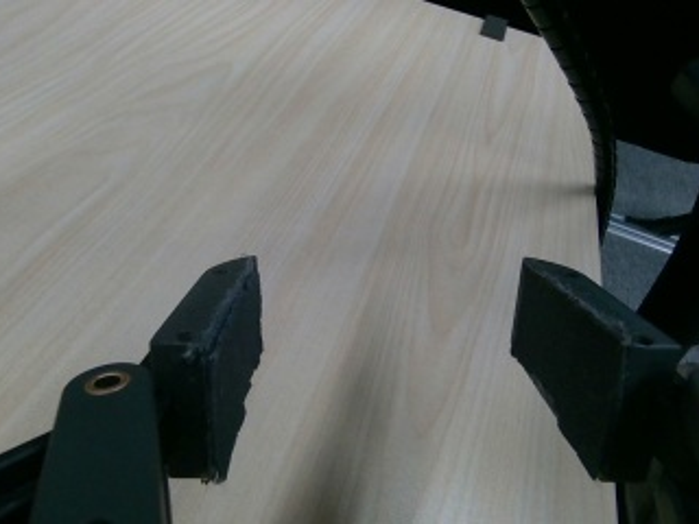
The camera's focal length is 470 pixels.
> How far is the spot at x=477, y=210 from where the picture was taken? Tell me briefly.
The estimated depth of the spot at x=477, y=210 from the camera is 24.4 cm.
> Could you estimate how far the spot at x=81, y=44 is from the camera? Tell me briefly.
In this image, the depth of the spot at x=81, y=44 is roughly 28.4 cm.
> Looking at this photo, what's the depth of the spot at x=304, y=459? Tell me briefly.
The spot at x=304, y=459 sits 14.6 cm from the camera.
